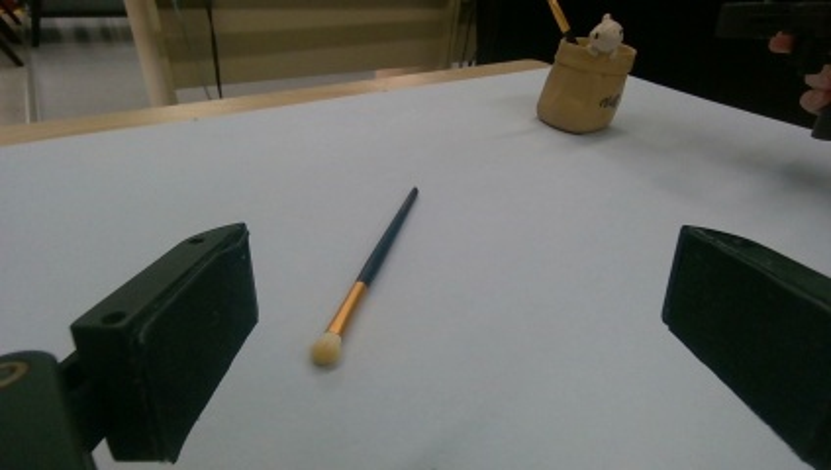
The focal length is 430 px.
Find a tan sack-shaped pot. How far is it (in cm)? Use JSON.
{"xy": [579, 102], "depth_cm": 40.6}
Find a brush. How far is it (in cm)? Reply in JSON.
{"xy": [328, 345], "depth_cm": 17.7}
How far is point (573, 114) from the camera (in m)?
0.412
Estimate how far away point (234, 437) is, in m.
0.152
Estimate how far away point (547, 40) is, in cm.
134.1
